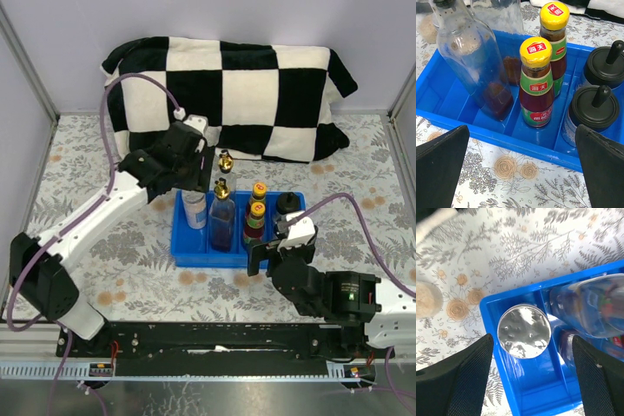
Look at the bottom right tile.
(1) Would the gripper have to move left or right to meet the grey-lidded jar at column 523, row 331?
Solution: Left.
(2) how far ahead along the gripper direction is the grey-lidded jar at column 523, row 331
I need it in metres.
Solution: About 0.030 m.
